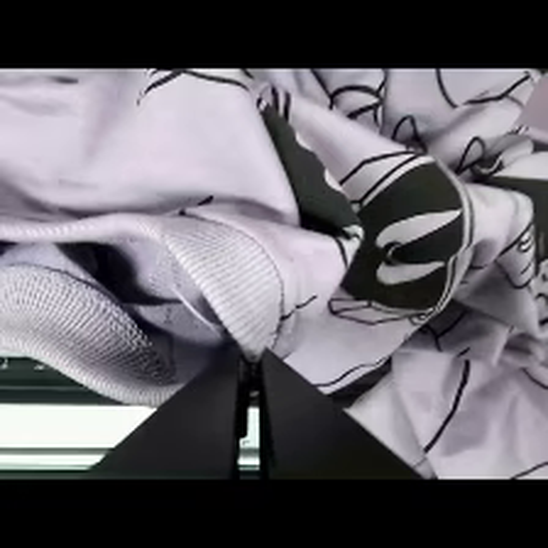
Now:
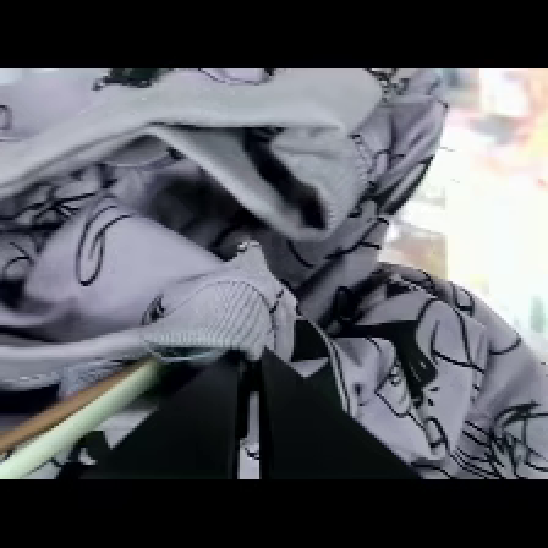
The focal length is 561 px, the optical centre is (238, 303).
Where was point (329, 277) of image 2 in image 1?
[466, 124]
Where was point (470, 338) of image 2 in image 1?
out of view
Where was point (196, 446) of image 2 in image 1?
on the gripper
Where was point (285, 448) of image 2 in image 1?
on the gripper
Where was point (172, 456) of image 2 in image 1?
on the gripper
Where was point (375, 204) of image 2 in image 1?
out of view
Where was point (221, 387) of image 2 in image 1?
on the gripper
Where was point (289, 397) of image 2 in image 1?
on the gripper
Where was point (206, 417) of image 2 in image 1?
on the gripper
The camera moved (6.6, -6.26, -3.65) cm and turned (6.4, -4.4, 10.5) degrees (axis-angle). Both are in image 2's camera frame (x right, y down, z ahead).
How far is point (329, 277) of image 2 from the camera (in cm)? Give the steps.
Match in image 1: (466, 124)
Lens distortion: small
With the camera's turn undone = (466, 124) rotated by (-6.4, 4.4, -10.5) degrees = (478, 144)
Shift in x = 478 − 329 = 149 px
Pixels from centre = 478 − 238 = 240 px
Depth = (focal length × move right − pixels from centre × move ahead) / shift = (561 × 6.6 − 240 × (-3.65)) / 149 = (3702.6 − (-876)) / 149 = 4578.6 / 149 = 30.7 cm
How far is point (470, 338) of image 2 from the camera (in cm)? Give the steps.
Match in image 1: out of view, so can't triangulate
Estimated depth ≈ 28.5 cm
